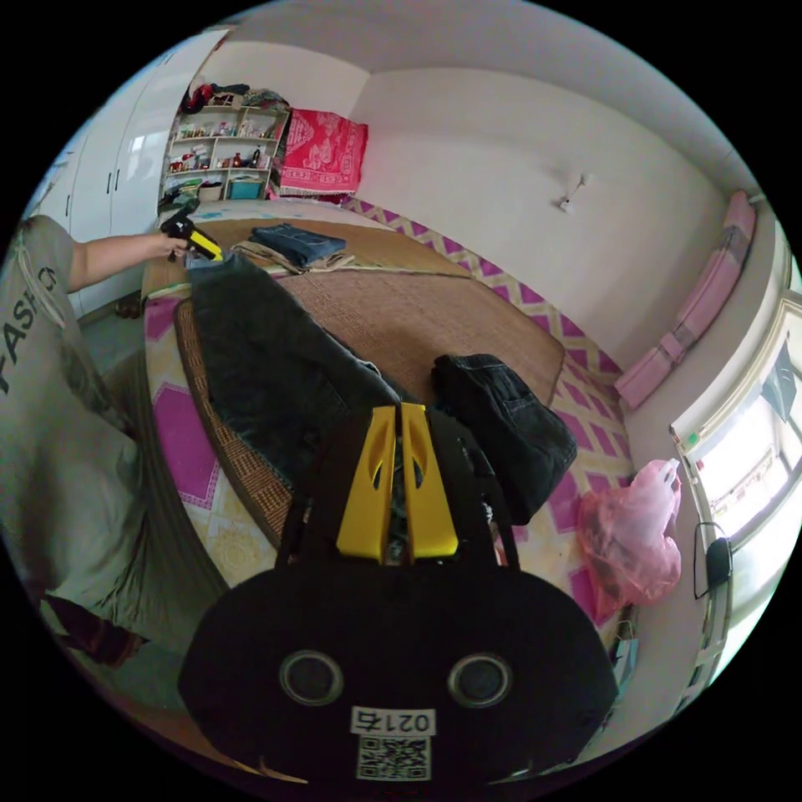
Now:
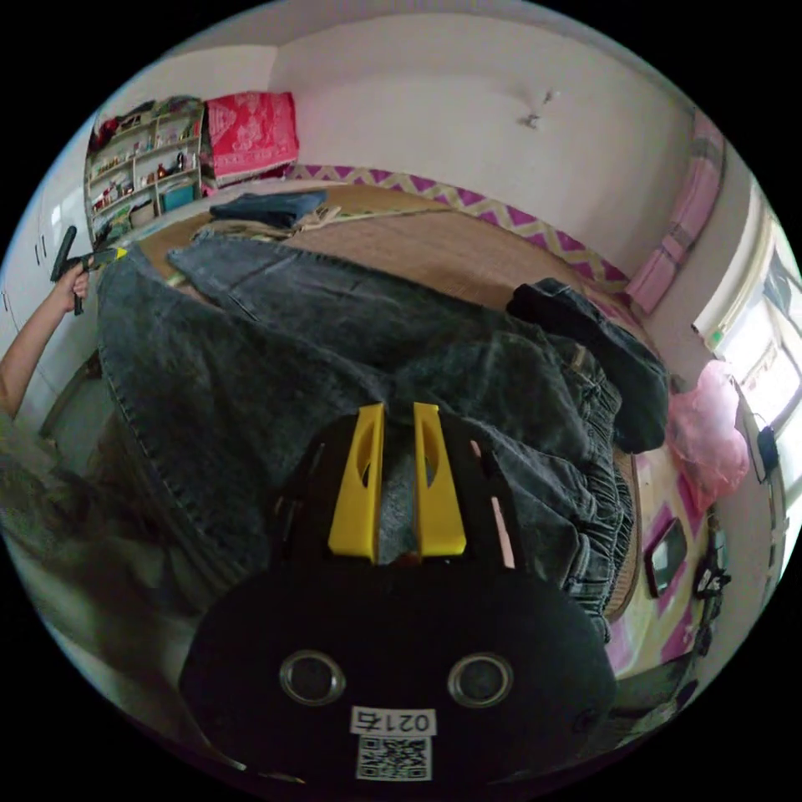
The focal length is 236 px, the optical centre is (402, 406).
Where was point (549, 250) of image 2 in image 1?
[549, 332]
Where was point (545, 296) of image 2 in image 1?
[459, 368]
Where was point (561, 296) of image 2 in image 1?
[479, 371]
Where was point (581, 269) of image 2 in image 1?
[576, 356]
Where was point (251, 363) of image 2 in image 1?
[222, 363]
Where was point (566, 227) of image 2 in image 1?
[571, 313]
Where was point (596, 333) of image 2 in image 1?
[486, 409]
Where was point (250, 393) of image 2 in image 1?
[214, 379]
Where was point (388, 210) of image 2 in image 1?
[401, 266]
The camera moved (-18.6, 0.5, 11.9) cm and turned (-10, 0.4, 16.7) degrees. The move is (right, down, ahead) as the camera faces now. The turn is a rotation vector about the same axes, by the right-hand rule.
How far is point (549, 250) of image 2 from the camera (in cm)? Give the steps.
In image 1: (549, 332)
Lens distortion: too large to triangulate
Depth by eye ≈ 126.2 cm
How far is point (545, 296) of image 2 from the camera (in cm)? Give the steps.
In image 1: (459, 368)
Lens distortion: too large to triangulate
Depth by eye ≈ 36.2 cm
